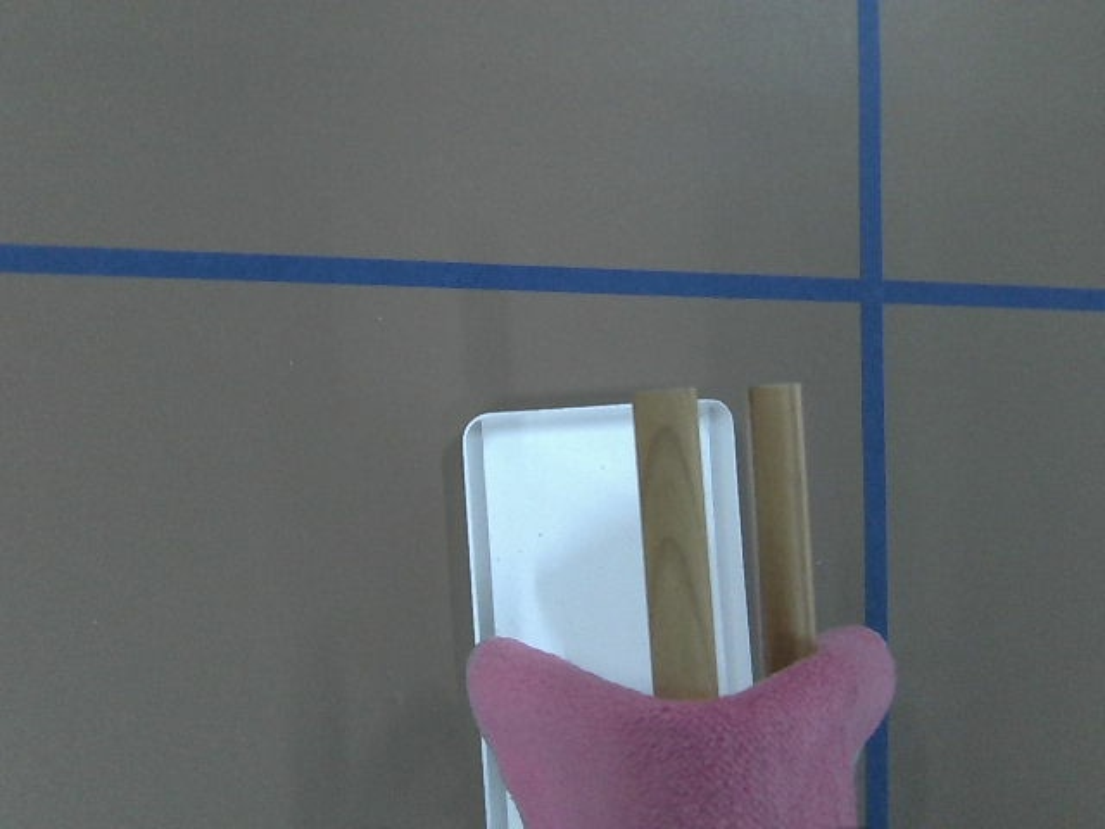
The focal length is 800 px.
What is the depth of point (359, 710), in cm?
29.6
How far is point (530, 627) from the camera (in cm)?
30.7
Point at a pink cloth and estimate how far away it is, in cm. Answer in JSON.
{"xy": [722, 781], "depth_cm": 17.2}
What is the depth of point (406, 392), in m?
0.302
